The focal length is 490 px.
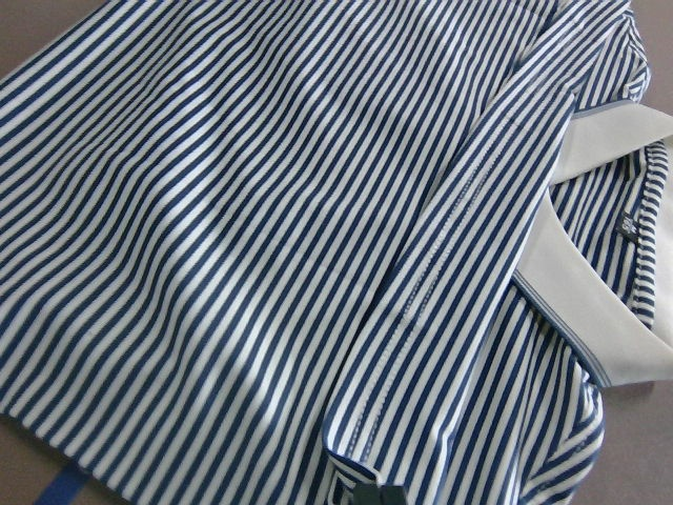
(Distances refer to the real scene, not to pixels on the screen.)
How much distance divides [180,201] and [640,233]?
0.24 metres

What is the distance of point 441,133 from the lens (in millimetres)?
271

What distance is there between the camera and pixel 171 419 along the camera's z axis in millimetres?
178

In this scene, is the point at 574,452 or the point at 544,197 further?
the point at 544,197

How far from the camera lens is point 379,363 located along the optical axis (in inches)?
8.05

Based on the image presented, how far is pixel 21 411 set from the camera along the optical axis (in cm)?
17.4

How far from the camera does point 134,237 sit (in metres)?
0.21

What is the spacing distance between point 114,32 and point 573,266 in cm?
26.9

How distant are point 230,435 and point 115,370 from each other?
0.162ft

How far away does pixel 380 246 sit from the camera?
0.23m

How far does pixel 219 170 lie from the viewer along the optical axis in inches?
9.14

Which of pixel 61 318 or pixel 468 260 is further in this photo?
pixel 468 260

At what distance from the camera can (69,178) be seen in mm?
217

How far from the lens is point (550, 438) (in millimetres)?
205

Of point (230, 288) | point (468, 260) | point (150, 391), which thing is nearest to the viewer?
point (150, 391)

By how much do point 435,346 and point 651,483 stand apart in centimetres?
11.3

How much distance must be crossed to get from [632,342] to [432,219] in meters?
0.11

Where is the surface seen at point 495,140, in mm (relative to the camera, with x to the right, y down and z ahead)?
(89, -62, 273)

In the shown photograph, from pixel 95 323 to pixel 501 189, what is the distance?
20.3 centimetres

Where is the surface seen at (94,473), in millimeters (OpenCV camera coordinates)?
(-86, 78, 170)

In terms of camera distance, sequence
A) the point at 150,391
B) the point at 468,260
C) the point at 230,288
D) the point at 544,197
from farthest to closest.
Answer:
the point at 544,197
the point at 468,260
the point at 230,288
the point at 150,391

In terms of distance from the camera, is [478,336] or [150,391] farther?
[478,336]

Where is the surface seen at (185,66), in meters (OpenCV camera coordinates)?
(-0.081, -0.097, 0.257)
